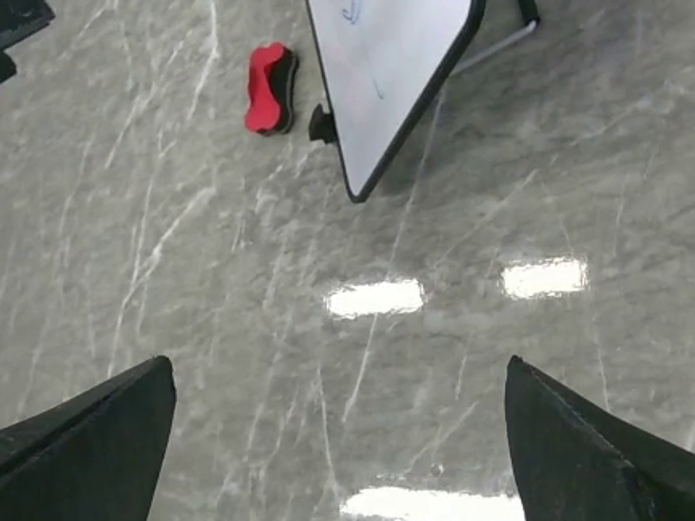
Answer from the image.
The surface at (x=21, y=124) or the surface at (x=127, y=365), farther from camera?
Answer: The surface at (x=21, y=124) is the more distant one.
Tell me which of the surface at (x=433, y=145) and the surface at (x=97, y=192) is more distant from the lens.
Answer: That's the surface at (x=97, y=192).
From the camera, how far is the surface at (x=84, y=283) (m)?
Answer: Looks like 0.671 m.
please estimate depth for the surface at (x=460, y=193)
Report lengths in m.
Answer: The surface at (x=460, y=193) sits about 0.437 m away.
In this picture, how far from the camera is the surface at (x=324, y=61) (m)?
Answer: Maybe 0.483 m.
